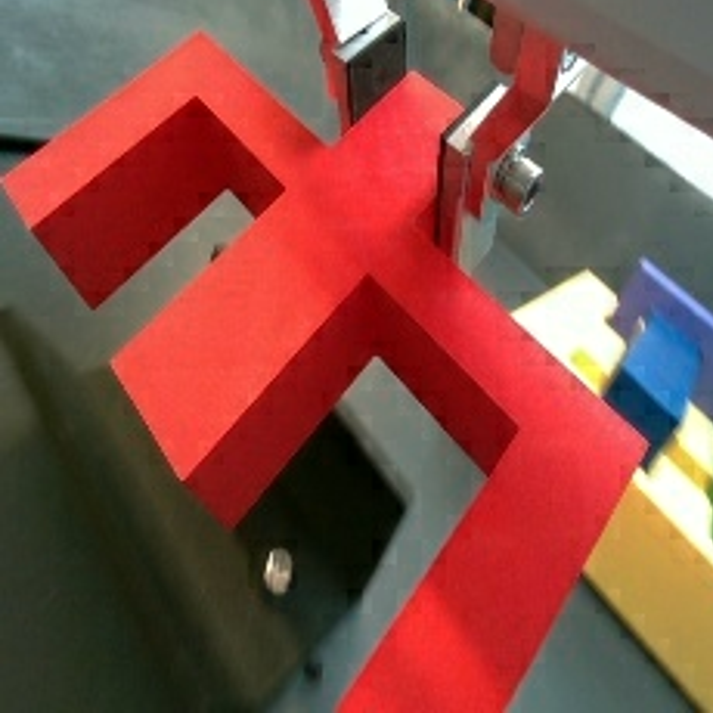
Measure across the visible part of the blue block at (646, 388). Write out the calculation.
Physical size ≈ 3.8 cm
Opposite edges: (616, 373), (683, 406)
Size in pixels = sqrt((683 - 616)^2 + (406 - 373)^2) = 75 px
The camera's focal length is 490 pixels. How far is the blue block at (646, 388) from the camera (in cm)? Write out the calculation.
Depth = focal length * physical size / size in pixels = 490 * 3.8 / 75 = 24.8 cm
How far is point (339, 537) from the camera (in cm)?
18.7
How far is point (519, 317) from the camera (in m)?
0.302
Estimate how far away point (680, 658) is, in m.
0.235
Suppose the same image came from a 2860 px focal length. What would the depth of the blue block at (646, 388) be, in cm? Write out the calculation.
Depth = focal length * physical size / size in pixels = 2860 * 3.8 / 75 = 144.9 cm
